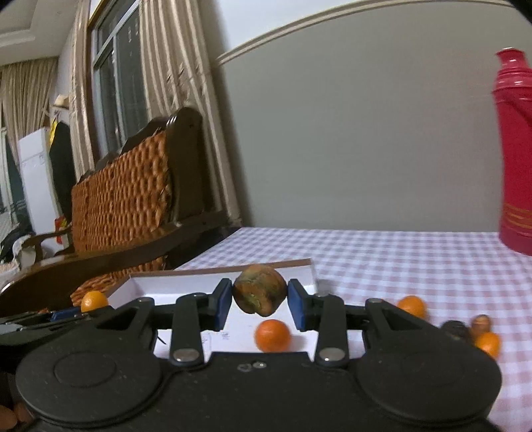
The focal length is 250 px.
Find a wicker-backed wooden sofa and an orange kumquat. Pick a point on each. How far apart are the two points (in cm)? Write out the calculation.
Wicker-backed wooden sofa: pixel (126, 196), depth ≈ 82.4 cm
Orange kumquat: pixel (273, 335), depth ≈ 22.5 cm
Difference across the image ≈ 55.2 cm
Depth difference = 82.4 - 22.5 = 59.9 cm
Distance = √(difference across the image² + depth difference²) = √(55.2² + 59.9²) = 81.5 cm
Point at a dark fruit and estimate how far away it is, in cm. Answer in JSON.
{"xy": [457, 328], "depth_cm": 16.2}
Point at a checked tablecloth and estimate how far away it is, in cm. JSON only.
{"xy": [399, 259], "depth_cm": 37.5}
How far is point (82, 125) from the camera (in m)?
1.474
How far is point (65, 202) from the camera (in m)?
1.638
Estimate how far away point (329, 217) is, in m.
0.620
